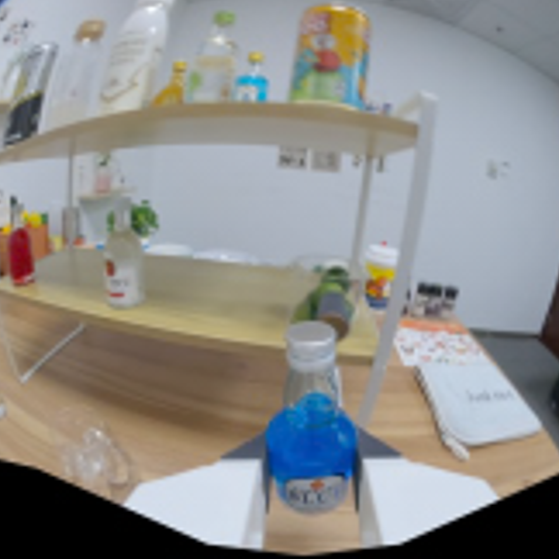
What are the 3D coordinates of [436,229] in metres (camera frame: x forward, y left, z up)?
(1.914, -1.104, 0.362)

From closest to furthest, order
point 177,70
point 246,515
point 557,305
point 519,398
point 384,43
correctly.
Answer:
point 246,515
point 177,70
point 519,398
point 384,43
point 557,305

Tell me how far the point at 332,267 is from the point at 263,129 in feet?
0.431

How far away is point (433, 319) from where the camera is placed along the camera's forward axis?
660 millimetres

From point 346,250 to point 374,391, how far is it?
188.5 centimetres

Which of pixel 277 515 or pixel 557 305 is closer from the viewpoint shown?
pixel 277 515

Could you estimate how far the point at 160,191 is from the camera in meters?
2.035

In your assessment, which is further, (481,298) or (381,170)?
(481,298)

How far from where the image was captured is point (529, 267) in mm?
1897

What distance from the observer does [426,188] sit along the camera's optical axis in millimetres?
169

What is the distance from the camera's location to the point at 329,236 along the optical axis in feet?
6.650

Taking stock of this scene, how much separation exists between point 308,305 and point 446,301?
0.565 meters

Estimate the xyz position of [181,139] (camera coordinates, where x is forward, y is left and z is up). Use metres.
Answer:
(0.314, 0.118, 0.163)

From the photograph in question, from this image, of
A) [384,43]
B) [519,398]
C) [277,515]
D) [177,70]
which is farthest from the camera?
[384,43]

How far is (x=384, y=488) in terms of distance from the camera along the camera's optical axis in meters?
0.068

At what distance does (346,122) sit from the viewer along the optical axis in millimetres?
165

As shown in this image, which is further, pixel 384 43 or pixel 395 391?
pixel 384 43

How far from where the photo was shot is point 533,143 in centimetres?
157.3

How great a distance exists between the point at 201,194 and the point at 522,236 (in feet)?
8.262

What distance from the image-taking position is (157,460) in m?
0.263

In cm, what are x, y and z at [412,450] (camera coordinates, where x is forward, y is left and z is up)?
(29.7, -15.7, -20.8)

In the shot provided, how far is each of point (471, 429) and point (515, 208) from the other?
2.296 metres

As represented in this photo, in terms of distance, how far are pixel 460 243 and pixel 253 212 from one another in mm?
1518
